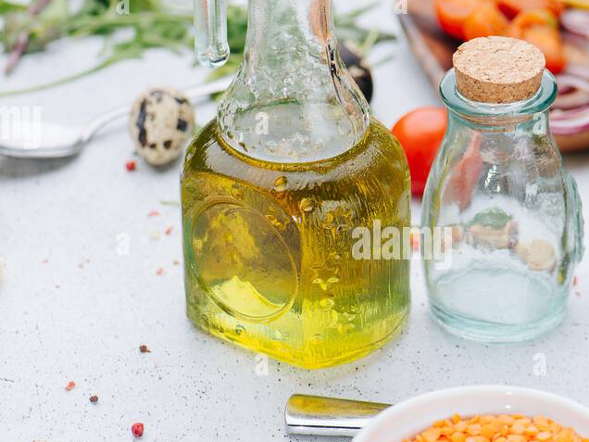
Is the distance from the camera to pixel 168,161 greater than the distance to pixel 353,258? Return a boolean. true
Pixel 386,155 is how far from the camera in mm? 752 millimeters
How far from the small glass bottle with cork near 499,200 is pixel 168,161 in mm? 184 millimeters
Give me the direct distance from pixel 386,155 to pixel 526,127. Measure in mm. 51 millimeters
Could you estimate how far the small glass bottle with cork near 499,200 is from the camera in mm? 763 millimeters
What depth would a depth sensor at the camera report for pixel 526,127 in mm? 748 millimeters
